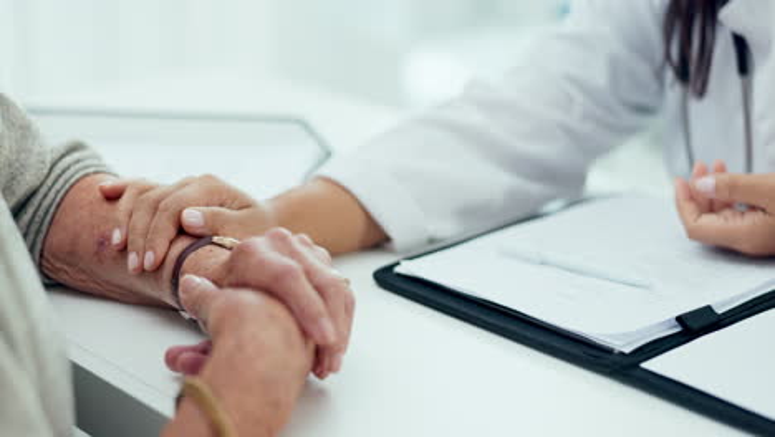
The distance between the lens and the lab coat cuff is four feet.
